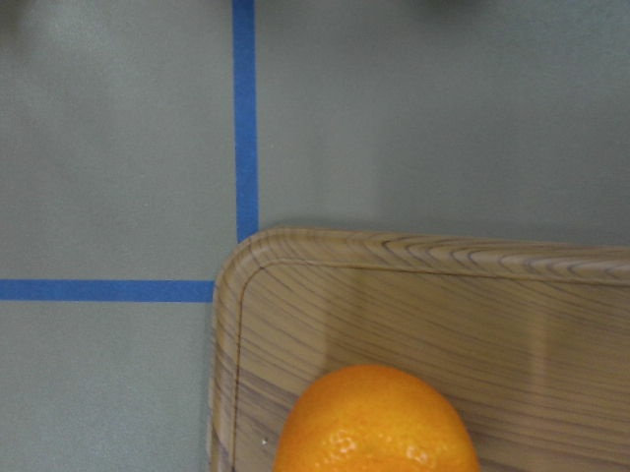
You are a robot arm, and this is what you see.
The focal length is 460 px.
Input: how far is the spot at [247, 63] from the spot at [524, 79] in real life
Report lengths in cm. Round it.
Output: roughly 12 centimeters
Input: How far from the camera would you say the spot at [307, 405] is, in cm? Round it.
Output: roughly 16 centimeters
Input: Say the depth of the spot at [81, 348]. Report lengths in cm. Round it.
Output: roughly 21 centimeters
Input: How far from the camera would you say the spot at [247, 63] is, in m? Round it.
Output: roughly 0.20 meters
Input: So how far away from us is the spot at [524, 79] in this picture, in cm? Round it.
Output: roughly 19 centimeters
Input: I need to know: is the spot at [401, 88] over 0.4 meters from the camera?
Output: no
